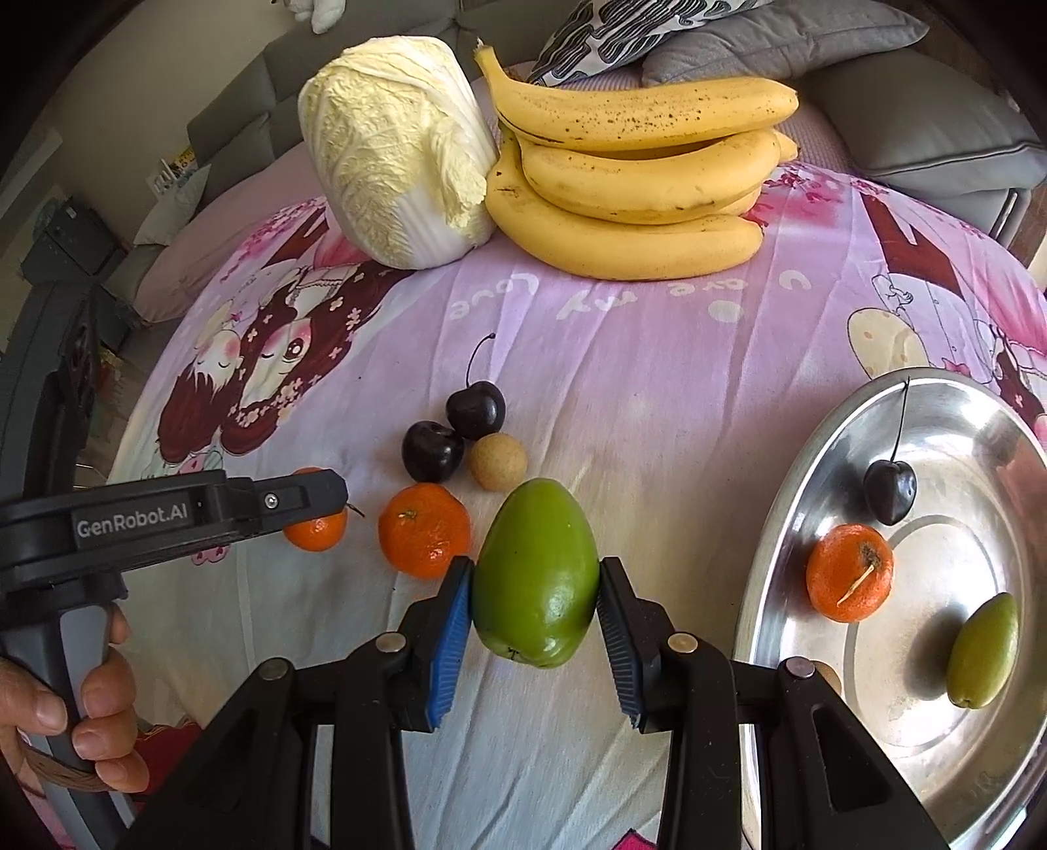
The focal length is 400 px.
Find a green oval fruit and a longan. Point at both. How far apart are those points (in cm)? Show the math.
Green oval fruit: pixel (535, 582), depth ≈ 10.0 cm
Longan: pixel (499, 461), depth ≈ 17.0 cm
Difference across the image ≈ 3.4 cm
Depth difference = 17.0 - 10.0 = 7.0 cm
Straight-line distance = √(difference across the image² + depth difference²) = √(3.4² + 7.0²) = 7.8 cm
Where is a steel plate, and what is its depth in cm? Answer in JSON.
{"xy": [773, 524], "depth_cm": 11.5}
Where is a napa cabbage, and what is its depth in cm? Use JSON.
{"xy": [400, 157], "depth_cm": 15.6}
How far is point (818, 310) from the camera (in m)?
0.17
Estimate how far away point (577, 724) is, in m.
0.13
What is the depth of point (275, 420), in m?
0.25
